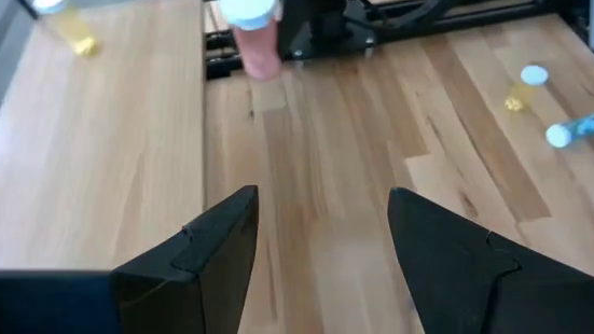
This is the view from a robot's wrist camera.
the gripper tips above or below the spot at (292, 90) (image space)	Below
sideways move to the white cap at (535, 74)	Right: 26.4 cm
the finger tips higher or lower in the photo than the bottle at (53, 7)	Lower
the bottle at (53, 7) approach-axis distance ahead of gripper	23.8 cm
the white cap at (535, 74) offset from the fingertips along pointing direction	31.1 cm
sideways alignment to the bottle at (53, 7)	Left: 23.3 cm
